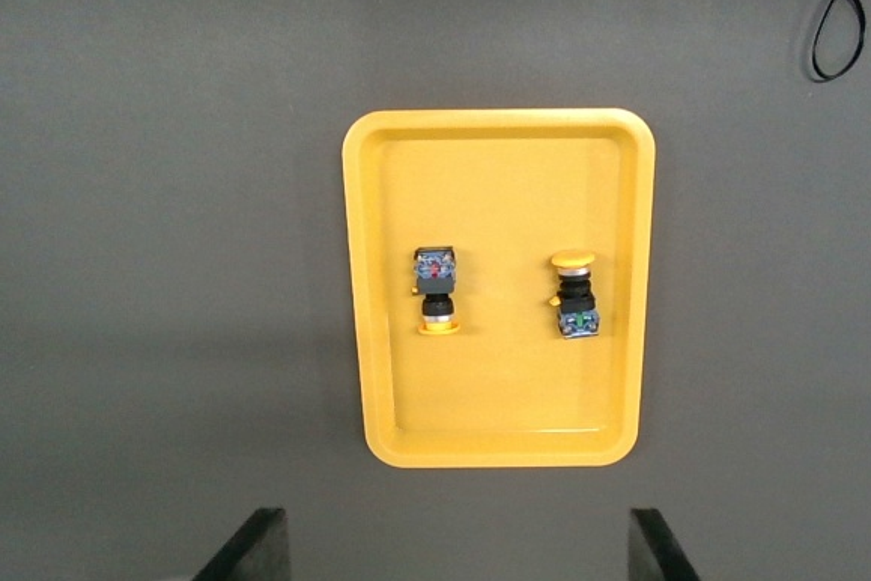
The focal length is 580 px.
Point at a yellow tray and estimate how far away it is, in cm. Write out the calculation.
Pixel: (513, 187)
Edges: (498, 110), (498, 465)
Apparent size = 465 - 110 = 355 px
Physical size ~ 33.0 cm
Distance from the camera = focal length * physical size / apparent size = 580 * 33.0 / 355 = 53.9 cm
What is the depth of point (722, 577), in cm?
63.7
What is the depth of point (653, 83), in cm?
49.7
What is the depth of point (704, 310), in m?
0.553
